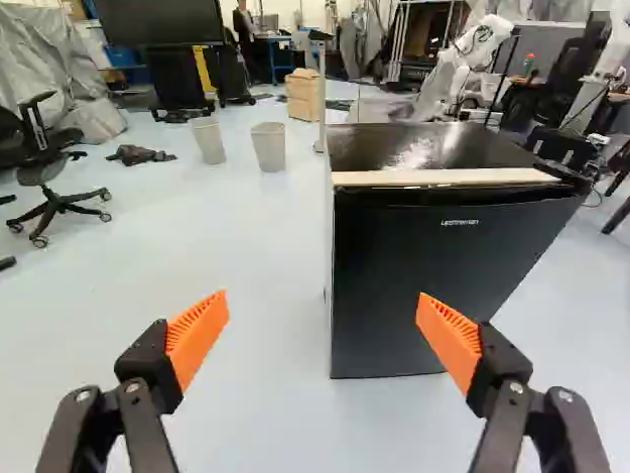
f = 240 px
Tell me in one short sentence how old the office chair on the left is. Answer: I can't tell the chair's age from a photo.
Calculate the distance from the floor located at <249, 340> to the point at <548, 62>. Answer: Measured in 3D, the distance from the floor located at <249, 340> to the point at <548, 62> is 359.0 cm.
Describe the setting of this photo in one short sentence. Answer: It looks like a robotics lab or workshop with a smooth, pale floor.
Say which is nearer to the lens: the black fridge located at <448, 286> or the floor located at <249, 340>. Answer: Of the black fridge located at <448, 286> and the floor located at <249, 340>, the lower depth value goes to the black fridge.
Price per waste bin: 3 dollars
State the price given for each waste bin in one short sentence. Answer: Each waste bin is priced at 3 dollars.
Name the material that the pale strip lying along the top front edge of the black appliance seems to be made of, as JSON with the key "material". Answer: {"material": "wood"}
